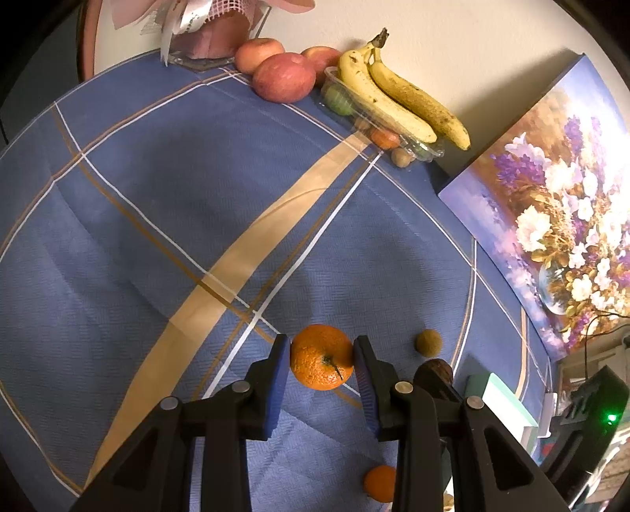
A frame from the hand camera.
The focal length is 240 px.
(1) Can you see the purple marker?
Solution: No.
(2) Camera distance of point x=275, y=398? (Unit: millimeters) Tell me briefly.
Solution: 77 mm.
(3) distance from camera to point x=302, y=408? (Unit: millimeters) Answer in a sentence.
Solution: It's roughly 147 mm from the lens.
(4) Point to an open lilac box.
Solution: I can't see the open lilac box here.
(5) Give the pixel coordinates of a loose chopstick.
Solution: I don't see a loose chopstick.
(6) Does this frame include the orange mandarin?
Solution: Yes.
